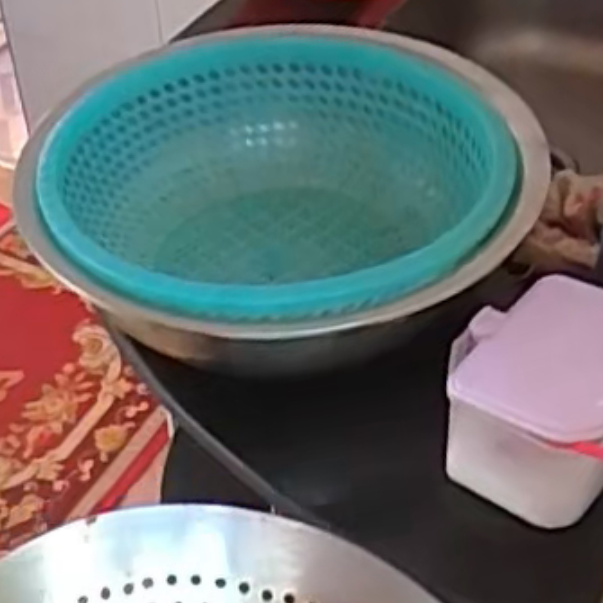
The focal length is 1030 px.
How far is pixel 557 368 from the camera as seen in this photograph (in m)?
0.55

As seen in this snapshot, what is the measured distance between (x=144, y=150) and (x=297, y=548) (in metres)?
0.36

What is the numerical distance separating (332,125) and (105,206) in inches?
7.69

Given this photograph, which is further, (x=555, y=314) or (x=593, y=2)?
(x=593, y=2)

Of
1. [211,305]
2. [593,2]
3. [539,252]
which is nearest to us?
[211,305]

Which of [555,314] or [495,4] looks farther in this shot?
[495,4]

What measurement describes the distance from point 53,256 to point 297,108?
0.28 m

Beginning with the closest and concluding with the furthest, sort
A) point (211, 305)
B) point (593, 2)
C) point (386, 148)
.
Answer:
point (211, 305)
point (386, 148)
point (593, 2)

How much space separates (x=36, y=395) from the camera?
169.3cm

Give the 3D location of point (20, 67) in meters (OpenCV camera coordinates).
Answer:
(-0.622, -0.518, 2.240)

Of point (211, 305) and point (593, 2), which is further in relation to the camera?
point (593, 2)

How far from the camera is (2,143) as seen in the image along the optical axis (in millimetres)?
2364

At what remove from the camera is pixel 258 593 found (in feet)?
1.78

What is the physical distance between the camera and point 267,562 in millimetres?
545

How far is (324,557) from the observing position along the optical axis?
1.786ft

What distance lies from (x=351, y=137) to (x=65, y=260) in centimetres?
29.8

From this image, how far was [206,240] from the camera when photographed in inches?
30.12

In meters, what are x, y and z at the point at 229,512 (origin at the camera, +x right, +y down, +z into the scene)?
(-0.039, 0.112, 0.545)

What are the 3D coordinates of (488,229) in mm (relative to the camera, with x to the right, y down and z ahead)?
(111, -43, 629)

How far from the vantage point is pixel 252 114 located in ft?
2.66

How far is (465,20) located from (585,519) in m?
0.85

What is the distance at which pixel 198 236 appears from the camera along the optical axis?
2.514 ft

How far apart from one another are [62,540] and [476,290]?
0.27m
